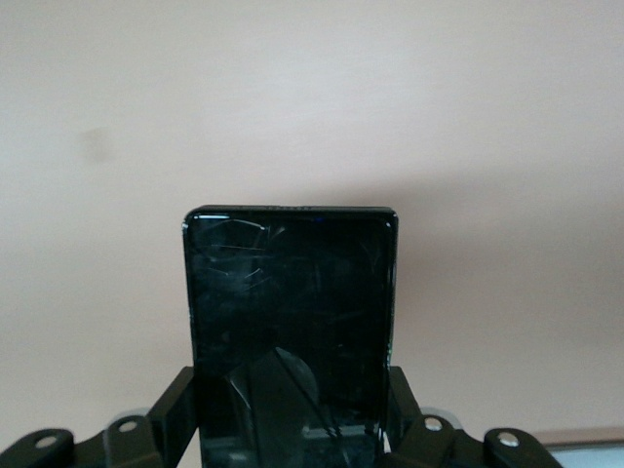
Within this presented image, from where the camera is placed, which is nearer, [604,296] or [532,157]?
[532,157]

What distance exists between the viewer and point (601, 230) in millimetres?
328

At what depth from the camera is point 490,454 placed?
0.325 feet

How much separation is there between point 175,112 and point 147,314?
202 millimetres

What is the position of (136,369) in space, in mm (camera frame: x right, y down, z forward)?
(-192, 140, 402)

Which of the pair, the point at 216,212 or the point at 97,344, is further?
the point at 97,344

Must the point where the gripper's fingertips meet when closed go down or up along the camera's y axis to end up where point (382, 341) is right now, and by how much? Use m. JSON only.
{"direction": "up", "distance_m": 0.026}

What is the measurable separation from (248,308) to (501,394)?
347 mm

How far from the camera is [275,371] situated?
5.37 inches

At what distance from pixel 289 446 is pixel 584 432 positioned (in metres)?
0.384

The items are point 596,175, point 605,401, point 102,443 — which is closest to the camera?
point 102,443

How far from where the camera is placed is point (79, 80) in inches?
13.07

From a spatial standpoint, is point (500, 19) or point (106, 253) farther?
point (106, 253)

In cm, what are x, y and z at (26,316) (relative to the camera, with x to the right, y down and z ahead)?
(-30.5, 8.3, 39.7)

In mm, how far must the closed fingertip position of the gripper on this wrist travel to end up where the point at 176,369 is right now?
280

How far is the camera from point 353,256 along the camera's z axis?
12.7 cm

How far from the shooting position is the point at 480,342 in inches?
14.29

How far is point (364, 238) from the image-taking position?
125 mm

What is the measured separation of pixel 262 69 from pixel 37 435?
29.3cm

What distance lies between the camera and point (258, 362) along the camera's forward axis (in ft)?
0.445

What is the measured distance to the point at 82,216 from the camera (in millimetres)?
364

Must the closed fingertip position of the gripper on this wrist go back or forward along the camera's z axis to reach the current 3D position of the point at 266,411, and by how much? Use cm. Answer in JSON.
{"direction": "back", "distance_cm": 2.4}

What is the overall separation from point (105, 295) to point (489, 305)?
0.379 m

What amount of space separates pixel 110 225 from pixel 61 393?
211 mm

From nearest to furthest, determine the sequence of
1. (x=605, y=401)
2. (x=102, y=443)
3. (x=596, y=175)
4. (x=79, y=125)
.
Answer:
(x=102, y=443)
(x=596, y=175)
(x=79, y=125)
(x=605, y=401)

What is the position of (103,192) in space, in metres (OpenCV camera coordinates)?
(-0.201, -0.044, 0.356)

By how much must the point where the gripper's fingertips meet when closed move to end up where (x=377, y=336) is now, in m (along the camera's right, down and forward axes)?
(0.032, -0.028, -0.031)
